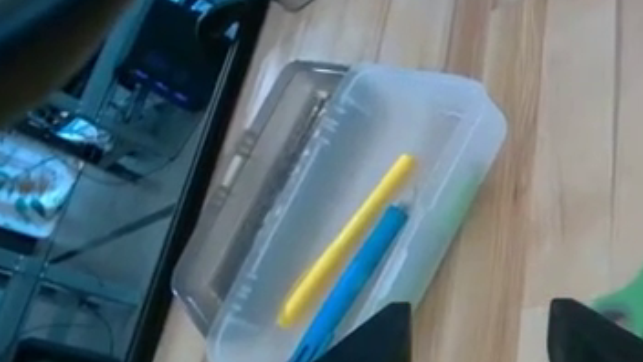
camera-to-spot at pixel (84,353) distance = 113.0 inches
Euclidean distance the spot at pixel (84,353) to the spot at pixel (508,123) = 115.2 inches
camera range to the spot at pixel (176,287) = 19.9 inches
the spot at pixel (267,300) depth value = 15.9 inches
